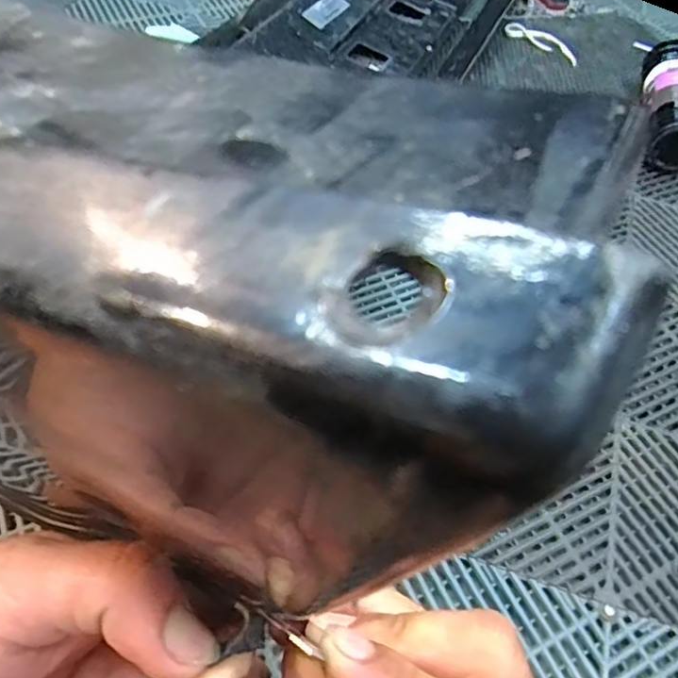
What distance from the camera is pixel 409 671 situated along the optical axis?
155mm

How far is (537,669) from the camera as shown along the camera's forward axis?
19.17 inches

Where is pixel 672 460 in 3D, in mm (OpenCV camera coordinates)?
(340, 124, 608)

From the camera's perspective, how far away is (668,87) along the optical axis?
0.897 metres

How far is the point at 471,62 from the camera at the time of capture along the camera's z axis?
100.9cm

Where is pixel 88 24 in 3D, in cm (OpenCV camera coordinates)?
(-40.9, -51.2, 101.2)

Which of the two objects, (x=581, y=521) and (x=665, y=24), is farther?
(x=665, y=24)

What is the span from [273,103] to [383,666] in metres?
0.872

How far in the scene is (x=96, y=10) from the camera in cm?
106.2

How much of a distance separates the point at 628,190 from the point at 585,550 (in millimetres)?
559

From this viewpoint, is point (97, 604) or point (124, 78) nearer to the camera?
point (97, 604)

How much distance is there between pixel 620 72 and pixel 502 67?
21.4 cm

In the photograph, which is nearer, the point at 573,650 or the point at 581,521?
the point at 573,650

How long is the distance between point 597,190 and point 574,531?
21.18 inches

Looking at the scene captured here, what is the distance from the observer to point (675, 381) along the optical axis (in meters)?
0.670

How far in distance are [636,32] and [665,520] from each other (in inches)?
38.72

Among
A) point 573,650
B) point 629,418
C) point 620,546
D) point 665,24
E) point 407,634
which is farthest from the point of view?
point 665,24

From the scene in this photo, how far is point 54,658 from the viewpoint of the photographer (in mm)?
153

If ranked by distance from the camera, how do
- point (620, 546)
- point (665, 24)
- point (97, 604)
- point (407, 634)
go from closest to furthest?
point (97, 604), point (407, 634), point (620, 546), point (665, 24)

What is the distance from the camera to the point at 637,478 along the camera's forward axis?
59.6 centimetres

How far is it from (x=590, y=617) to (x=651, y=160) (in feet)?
2.214

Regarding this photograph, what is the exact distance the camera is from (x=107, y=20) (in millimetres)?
1044

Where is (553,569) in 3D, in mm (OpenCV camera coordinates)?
(193, 207, 537)
